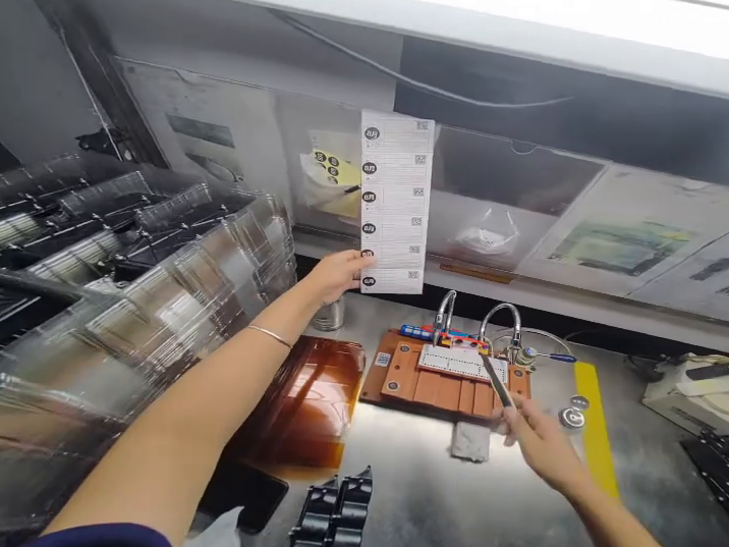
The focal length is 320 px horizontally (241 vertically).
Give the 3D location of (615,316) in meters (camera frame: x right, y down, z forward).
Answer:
(0.546, 0.126, 0.628)

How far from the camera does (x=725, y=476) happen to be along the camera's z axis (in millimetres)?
509

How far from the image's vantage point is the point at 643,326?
628 millimetres

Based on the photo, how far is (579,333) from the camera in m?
0.751

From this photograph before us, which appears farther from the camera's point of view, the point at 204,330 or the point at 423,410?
the point at 423,410

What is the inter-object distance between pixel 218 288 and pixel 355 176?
275 mm

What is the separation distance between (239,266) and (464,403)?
478mm

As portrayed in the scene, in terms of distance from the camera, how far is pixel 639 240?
42.7 centimetres

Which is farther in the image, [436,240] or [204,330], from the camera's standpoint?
[436,240]

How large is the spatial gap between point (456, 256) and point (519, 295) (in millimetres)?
198

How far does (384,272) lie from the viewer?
0.470 meters

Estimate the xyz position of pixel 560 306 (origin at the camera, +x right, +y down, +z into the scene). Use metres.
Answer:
(0.424, 0.094, 0.640)

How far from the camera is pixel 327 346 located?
0.730 metres

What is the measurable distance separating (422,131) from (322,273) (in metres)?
0.266

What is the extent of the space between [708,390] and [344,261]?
0.792 metres

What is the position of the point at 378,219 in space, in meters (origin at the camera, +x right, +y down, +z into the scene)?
(0.021, -0.100, 0.443)

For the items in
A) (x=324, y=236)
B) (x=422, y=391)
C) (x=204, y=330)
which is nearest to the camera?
(x=204, y=330)

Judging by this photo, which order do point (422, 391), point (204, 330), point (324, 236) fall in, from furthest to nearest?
point (324, 236) > point (422, 391) > point (204, 330)

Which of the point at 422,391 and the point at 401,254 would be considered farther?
the point at 422,391

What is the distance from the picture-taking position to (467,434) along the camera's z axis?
1.828 ft

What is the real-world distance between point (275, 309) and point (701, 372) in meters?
0.856

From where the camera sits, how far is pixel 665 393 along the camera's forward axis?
588 millimetres

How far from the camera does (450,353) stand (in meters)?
0.599
